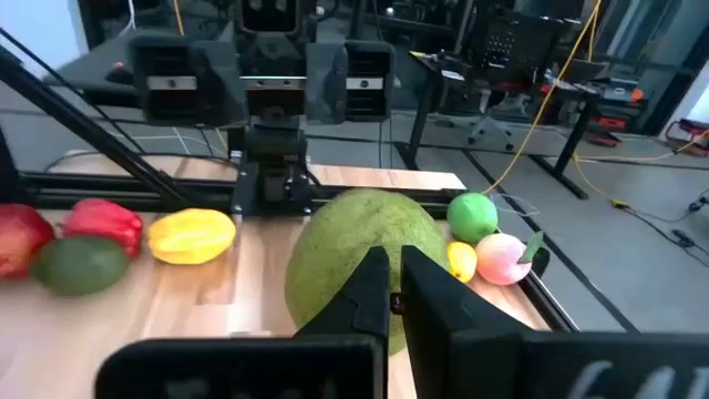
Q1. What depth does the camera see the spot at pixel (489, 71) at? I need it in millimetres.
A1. 2143 millimetres

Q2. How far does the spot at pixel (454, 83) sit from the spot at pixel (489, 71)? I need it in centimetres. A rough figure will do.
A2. 21 centimetres

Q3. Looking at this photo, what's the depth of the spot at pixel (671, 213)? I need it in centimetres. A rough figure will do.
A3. 287 centimetres

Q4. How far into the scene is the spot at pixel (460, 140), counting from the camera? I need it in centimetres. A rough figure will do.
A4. 341 centimetres

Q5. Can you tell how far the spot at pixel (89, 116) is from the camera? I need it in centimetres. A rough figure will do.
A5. 47 centimetres

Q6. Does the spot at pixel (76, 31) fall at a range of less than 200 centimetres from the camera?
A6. No

